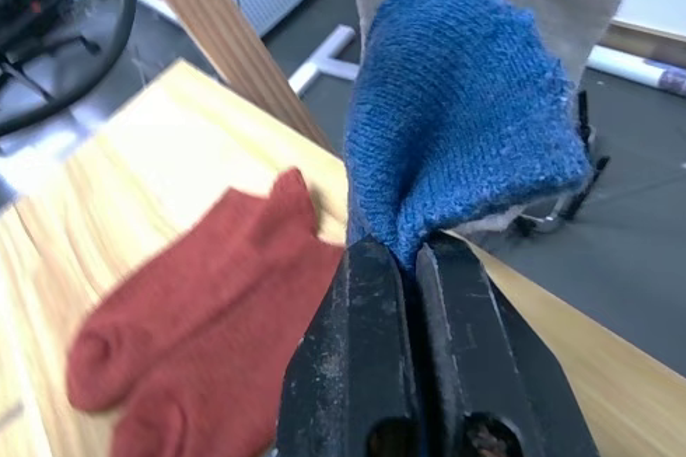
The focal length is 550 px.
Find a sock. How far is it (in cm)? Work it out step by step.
Position in the image: (188, 283)
Endpoints: (67, 388), (304, 185)
Apparent size = √((304 - 67)² + (388 - 185)²) = 312 px
Physical size ≈ 18.6 cm
Depth = focal length × physical size / apparent size = 550 × 18.6 / 312 = 32.8 cm
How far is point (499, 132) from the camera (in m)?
0.092
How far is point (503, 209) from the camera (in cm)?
9.0
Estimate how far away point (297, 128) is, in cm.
53.4
